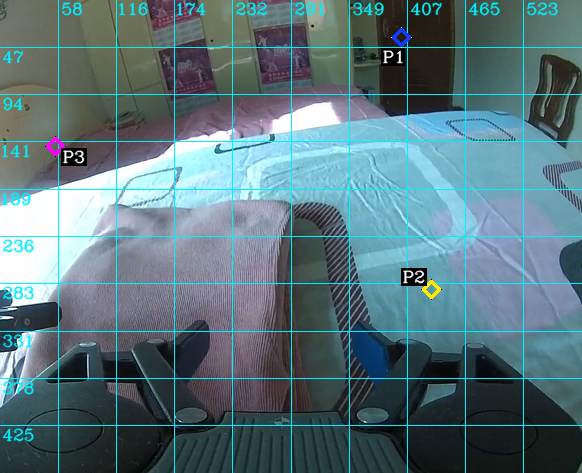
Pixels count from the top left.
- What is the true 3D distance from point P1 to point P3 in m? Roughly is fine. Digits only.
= 3.0
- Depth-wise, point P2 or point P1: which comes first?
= point P2
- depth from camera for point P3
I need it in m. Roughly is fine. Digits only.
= 1.5
